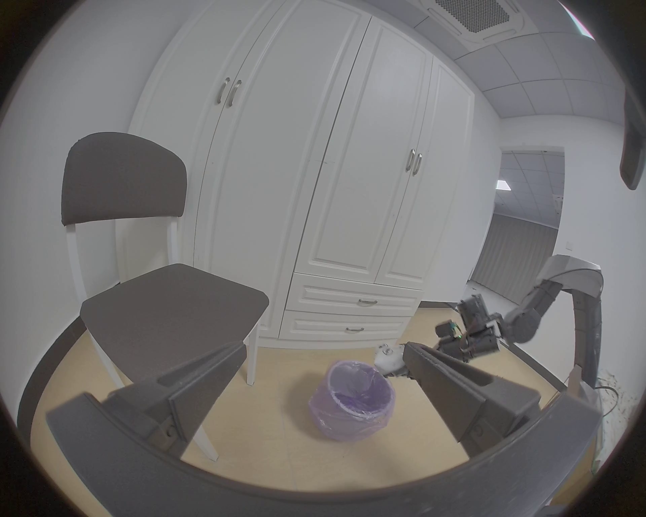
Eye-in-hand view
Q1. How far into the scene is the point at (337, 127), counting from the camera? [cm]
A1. 55.6

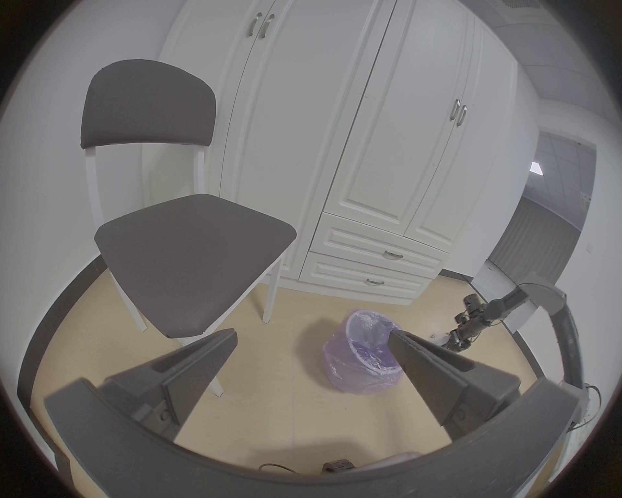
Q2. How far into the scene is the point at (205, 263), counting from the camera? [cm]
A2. 24.3

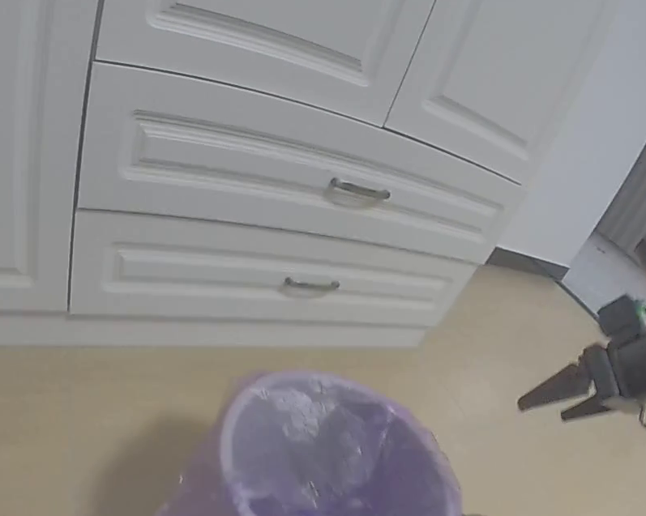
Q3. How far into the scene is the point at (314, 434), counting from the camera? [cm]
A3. 40.7

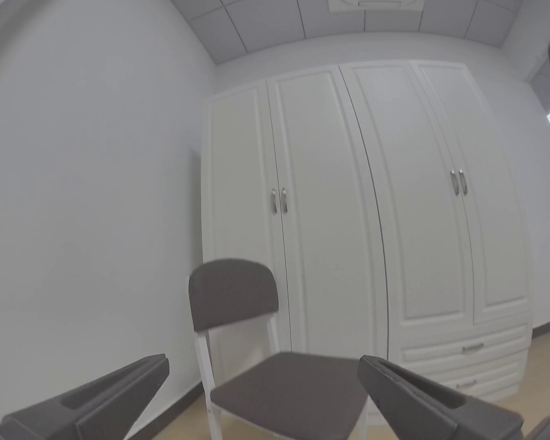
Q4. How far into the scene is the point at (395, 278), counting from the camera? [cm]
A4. 74.5

